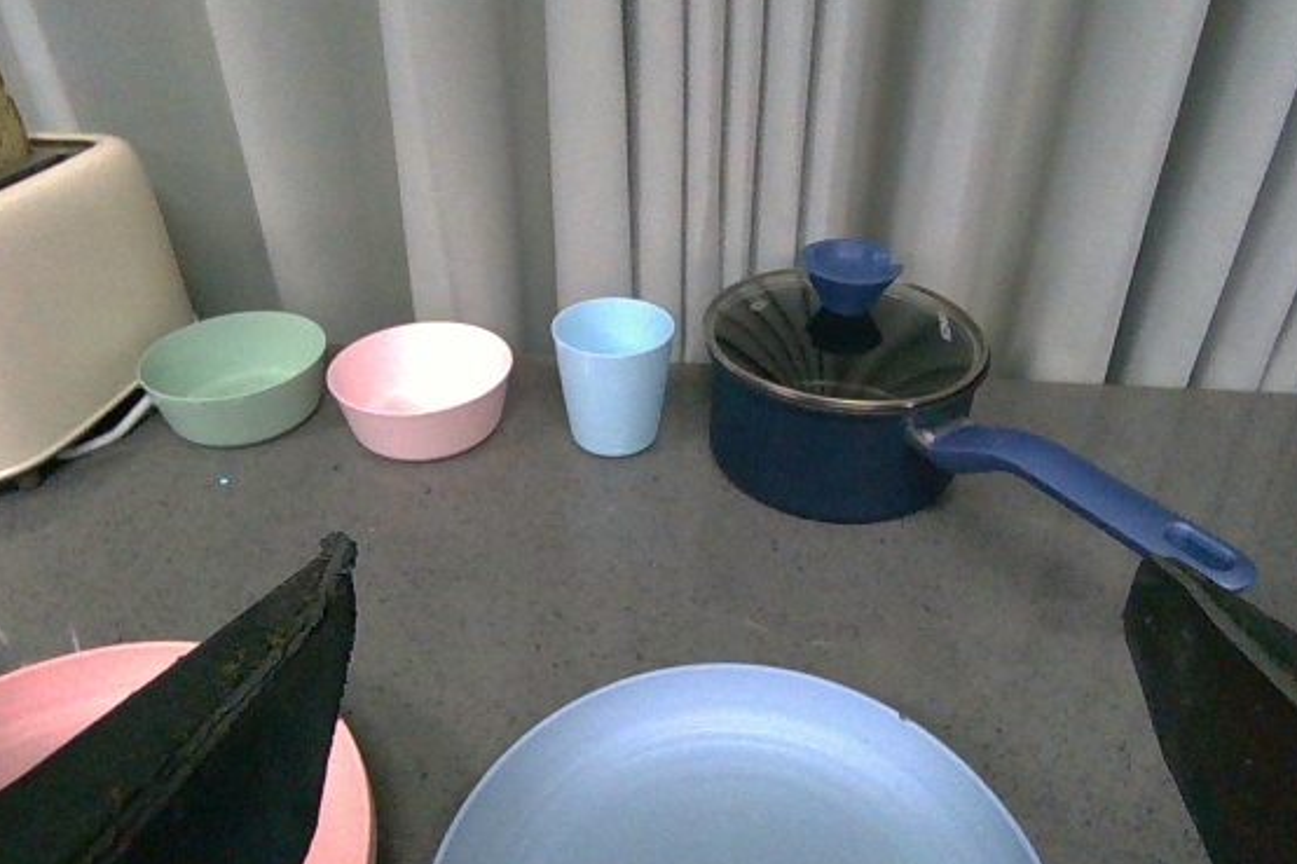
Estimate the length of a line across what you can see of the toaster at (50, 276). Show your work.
Real size ≈ 20.8 cm
Edges: (50, 139), (50, 457)
Size in pixels = 457 - 139 = 318 px
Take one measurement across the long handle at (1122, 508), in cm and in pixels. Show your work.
Real size ≈ 15.9 cm
Edges: (939, 430), (1255, 566)
Size in pixels = √((1255 - 939)² + (566 - 430)²) = 344 px
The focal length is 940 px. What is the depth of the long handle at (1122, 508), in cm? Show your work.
Distance = focal length × real size / size in pixels = 940 × 15.9 / 344 = 43.4 cm
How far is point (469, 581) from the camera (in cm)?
49.5
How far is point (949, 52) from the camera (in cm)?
58.4
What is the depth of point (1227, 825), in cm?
8.5
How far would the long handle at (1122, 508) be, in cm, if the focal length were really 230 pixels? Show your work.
Distance = focal length × real size / size in pixels = 230 × 15.9 / 344 = 10.6 cm
